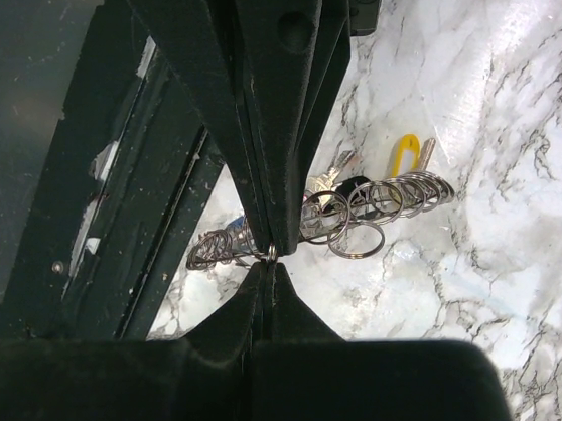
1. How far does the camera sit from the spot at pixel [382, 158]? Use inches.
I'd estimate 11.5 in.
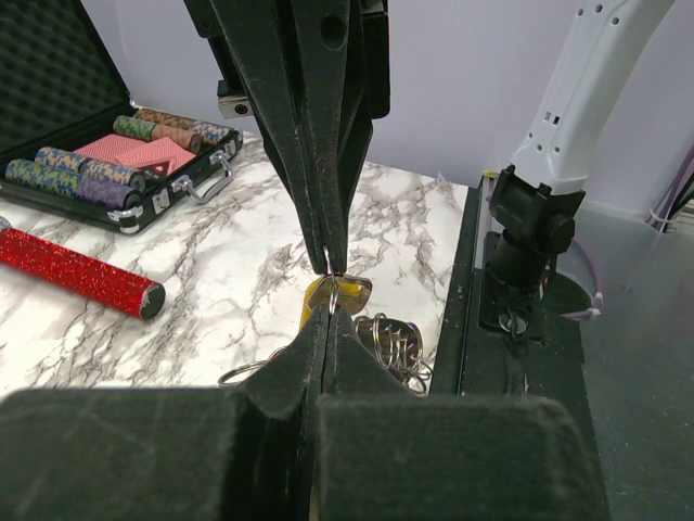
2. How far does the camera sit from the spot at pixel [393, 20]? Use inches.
I'd estimate 26.5 in.
